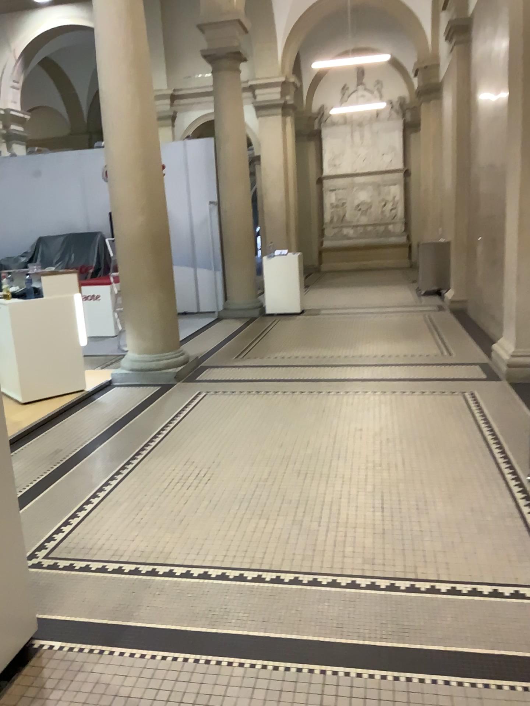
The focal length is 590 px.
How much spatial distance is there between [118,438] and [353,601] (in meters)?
2.49

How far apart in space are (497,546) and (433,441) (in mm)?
1332

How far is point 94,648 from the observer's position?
216cm

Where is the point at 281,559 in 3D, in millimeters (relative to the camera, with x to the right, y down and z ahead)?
(80, 967, 2648)

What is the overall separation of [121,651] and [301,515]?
1184mm

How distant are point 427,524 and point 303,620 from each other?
0.94 metres

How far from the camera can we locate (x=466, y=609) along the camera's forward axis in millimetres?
2238

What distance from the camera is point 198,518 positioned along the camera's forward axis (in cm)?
308

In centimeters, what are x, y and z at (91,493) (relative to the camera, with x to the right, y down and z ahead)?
(-101, 87, 343)

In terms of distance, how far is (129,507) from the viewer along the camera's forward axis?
10.6ft

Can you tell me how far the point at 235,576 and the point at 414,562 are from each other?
0.78m

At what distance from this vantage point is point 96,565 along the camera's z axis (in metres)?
2.67

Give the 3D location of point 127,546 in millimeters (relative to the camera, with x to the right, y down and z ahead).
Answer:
(-659, 968, 2832)

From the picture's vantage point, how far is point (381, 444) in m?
3.96

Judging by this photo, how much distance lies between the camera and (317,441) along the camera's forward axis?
4.08 meters

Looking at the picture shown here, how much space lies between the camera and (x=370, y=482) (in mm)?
3395

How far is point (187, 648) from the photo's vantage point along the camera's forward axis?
2119 mm
